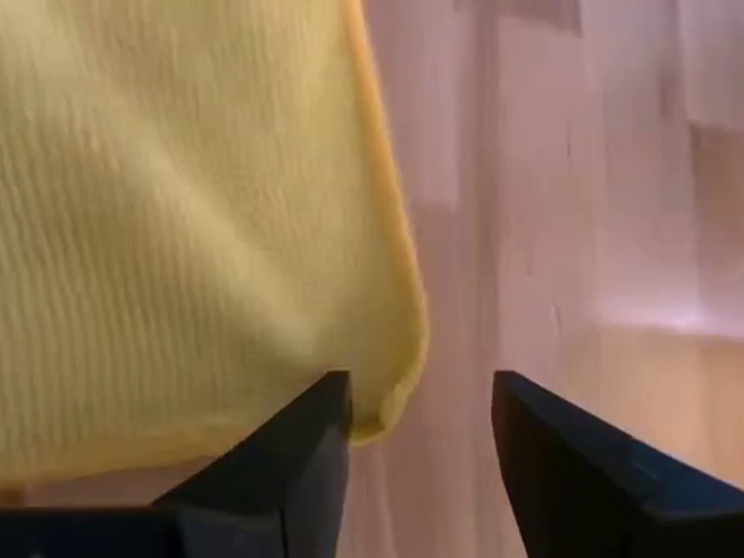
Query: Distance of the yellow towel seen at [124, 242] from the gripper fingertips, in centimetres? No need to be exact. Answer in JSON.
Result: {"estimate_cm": 6}
